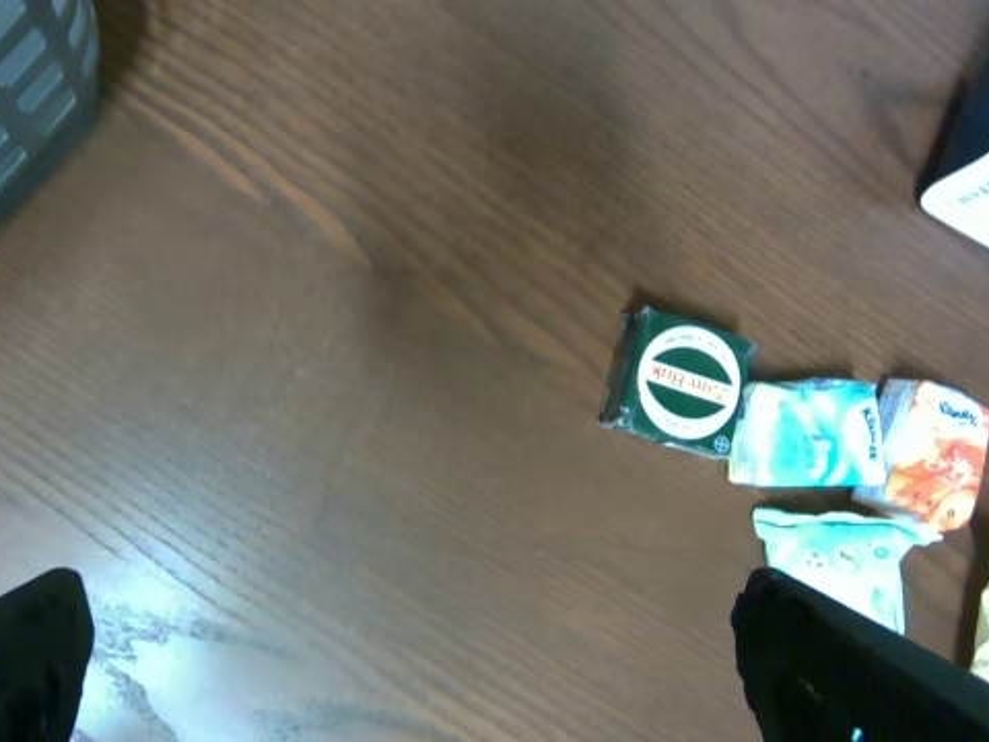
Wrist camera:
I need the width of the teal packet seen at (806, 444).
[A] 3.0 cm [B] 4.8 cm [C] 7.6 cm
[C]
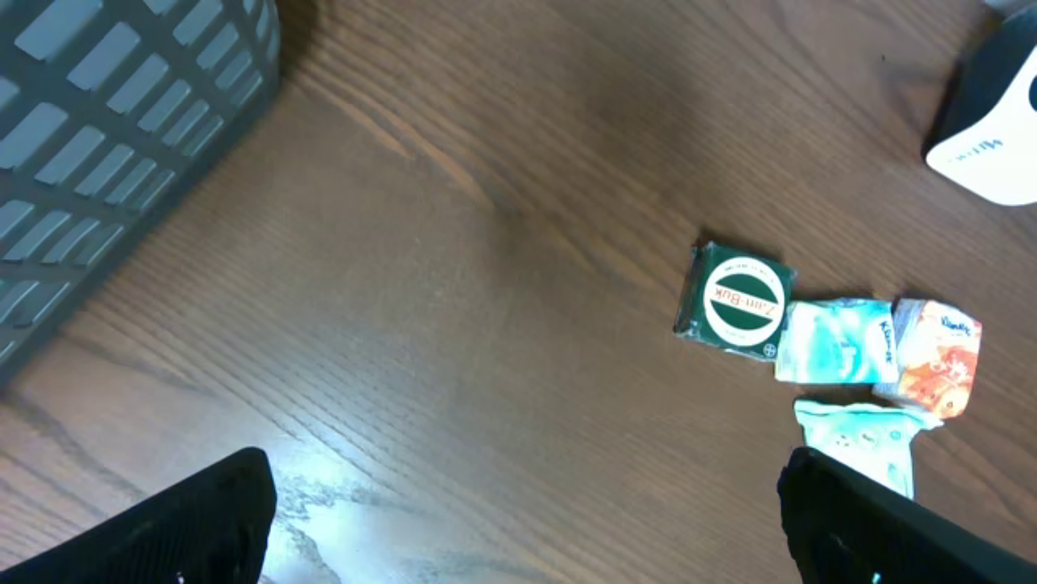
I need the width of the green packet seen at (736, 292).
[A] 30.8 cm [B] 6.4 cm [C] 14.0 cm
[B]
